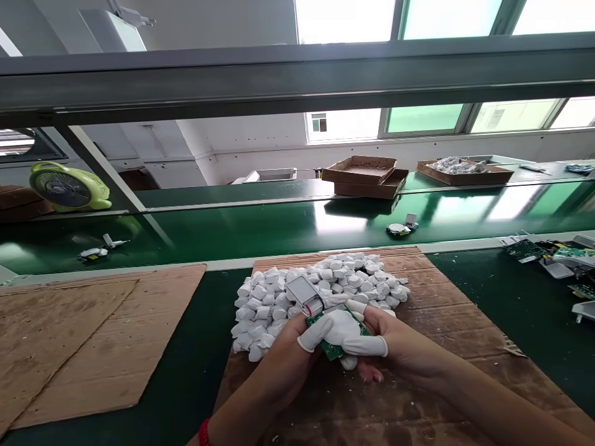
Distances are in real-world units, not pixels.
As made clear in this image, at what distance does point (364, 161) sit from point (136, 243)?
4.417 ft

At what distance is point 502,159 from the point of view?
4.329ft

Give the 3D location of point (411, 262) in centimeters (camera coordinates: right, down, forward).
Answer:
(24.7, 11.2, 40.1)

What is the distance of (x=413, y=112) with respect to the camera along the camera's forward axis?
1.857 meters

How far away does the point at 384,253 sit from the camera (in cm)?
42.9

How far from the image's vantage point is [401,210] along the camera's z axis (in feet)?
8.756

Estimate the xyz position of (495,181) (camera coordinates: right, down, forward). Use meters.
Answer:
(0.874, -0.241, 0.781)

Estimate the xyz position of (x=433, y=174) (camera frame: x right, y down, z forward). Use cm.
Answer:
(70.7, -33.2, 94.7)

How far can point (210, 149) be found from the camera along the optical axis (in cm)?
200.5

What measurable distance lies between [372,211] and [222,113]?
0.663 m

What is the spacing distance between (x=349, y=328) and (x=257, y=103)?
626 mm

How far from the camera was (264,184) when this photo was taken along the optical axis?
3.642 feet

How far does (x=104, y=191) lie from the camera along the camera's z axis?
35.62 inches

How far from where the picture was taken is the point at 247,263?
0.464 meters

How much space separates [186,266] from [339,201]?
24.58 inches

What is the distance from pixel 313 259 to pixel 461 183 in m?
0.863

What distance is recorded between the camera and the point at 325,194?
98.4cm

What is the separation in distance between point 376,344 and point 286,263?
293mm
